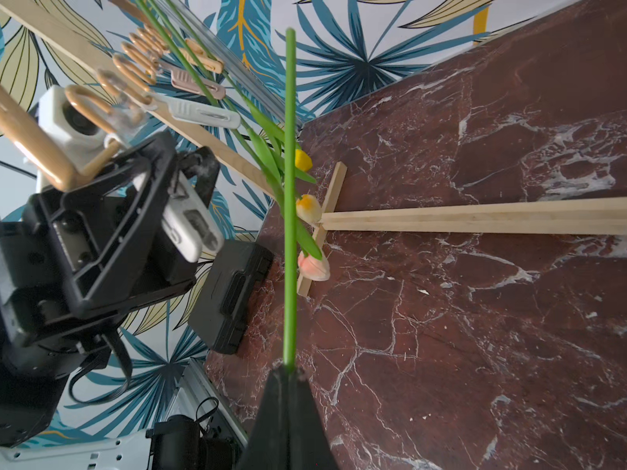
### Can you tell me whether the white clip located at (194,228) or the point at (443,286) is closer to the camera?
white clip located at (194,228)

